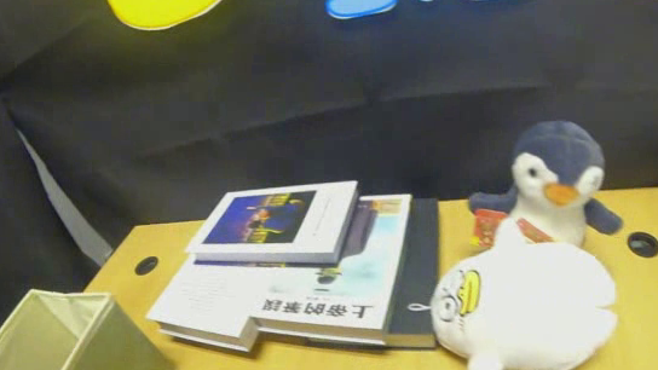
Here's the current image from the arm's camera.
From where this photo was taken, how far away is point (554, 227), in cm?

38.4 centimeters

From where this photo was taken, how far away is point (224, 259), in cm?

54.9 centimeters

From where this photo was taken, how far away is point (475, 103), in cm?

61.7 centimeters

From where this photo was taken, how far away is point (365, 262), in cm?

47.6 centimeters

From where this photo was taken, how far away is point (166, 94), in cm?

75.4 centimeters

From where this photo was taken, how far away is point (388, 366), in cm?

40.5 centimeters

